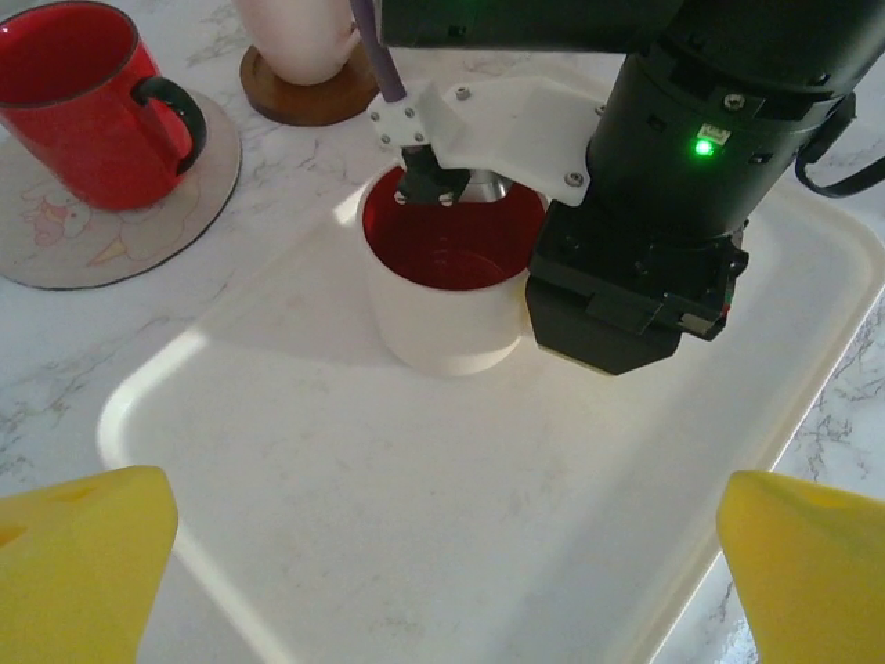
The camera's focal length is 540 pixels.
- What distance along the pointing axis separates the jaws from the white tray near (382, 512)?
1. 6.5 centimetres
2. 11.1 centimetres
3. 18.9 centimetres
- 2
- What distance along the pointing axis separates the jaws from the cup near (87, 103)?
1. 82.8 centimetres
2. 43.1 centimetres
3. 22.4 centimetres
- 3
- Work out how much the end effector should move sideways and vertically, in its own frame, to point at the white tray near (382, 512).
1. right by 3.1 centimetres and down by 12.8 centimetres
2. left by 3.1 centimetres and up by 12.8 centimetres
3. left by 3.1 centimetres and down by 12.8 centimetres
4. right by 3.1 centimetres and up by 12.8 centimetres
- 3
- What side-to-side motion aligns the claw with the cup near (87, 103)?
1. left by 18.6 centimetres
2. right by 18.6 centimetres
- 1
